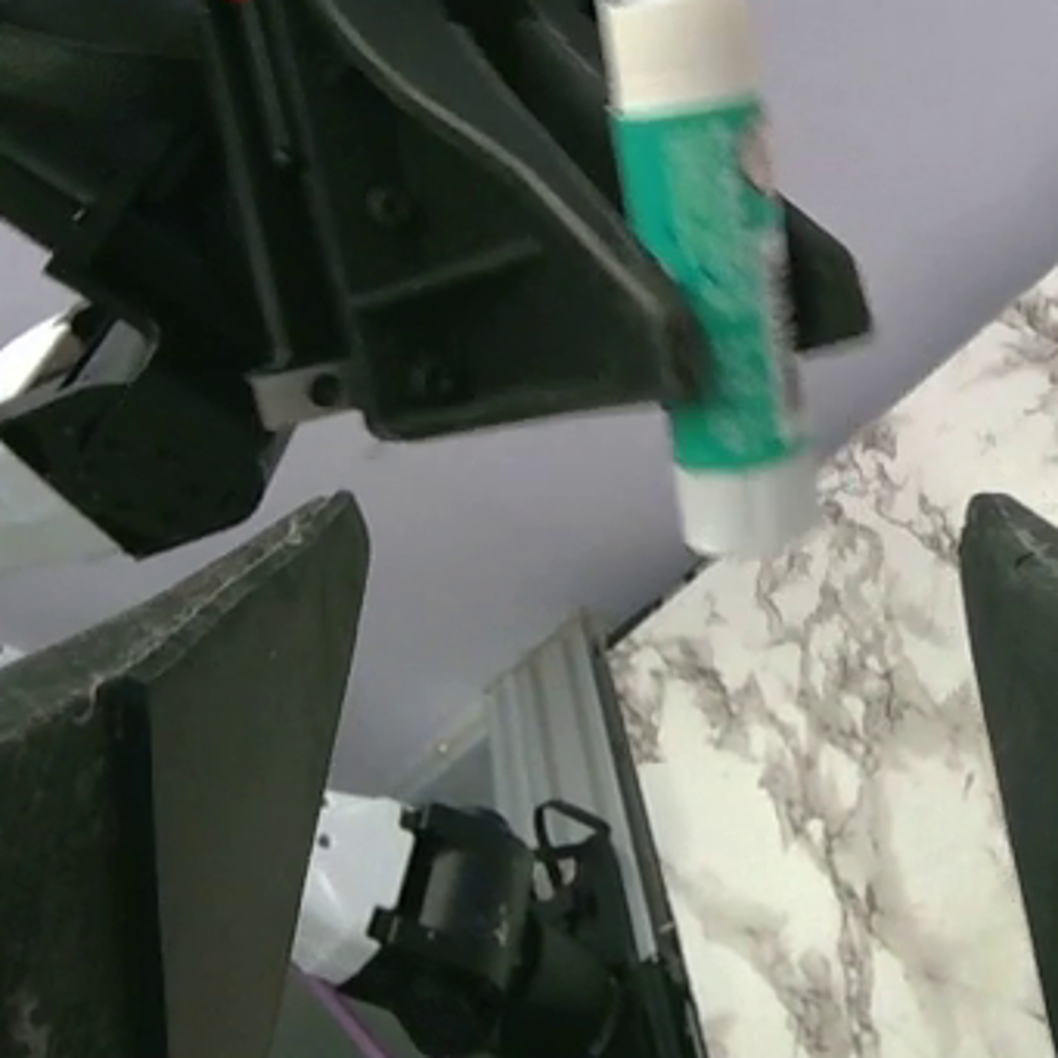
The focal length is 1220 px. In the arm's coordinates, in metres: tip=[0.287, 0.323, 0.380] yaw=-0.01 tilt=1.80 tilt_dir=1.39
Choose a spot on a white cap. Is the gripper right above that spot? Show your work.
White cap: at (674, 32)
Where the gripper would land: below the image
Gap right in the image: about 0.033 m
Gap up in the image: about 0.029 m
Image right, in the arm's axes = (cos(yaw), sin(yaw)) = (cos(-0.01), sin(-0.01)) = (1.000, -0.010)
Image up, in the arm's axes = (-sin(yaw), cos(yaw)) = (0.010, 1.000)
Move = gap right * image right + gap up * image up = 0.033 * (1.000, -0.010) + 0.029 * (0.010, 1.000) = (0.033, 0.029) m
Goal = tip + move = (0.287, 0.323) + (0.033, 0.029) = (0.320, 0.352) m
Distance to move = sqrt(0.033^2 + 0.029^2) = 0.044 m
Lined up (within 0.02 m)? 0.044 >= 0.02, so no
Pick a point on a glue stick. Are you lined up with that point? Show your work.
Glue stick: at (687, 110)
Where the gripper would land: below the image
Gap right in the image: about 0.029 m
Gap up in the image: about 0.025 m
Image right, in the arm's axes = (cos(yaw), sin(yaw)) = (cos(-0.01), sin(-0.01)) = (1.000, -0.010)
Image up, in the arm's axes = (-sin(yaw), cos(yaw)) = (0.010, 1.000)
Move = gap right * image right + gap up * image up = 0.029 * (1.000, -0.010) + 0.025 * (0.010, 1.000) = (0.029, 0.025) m
Goal = tip + move = (0.287, 0.323) + (0.029, 0.025) = (0.316, 0.348) m
Distance to move = sqrt(0.029^2 + 0.025^2) = 0.038 m
Lined up (within 0.02 m)? 0.038 >= 0.02, so no
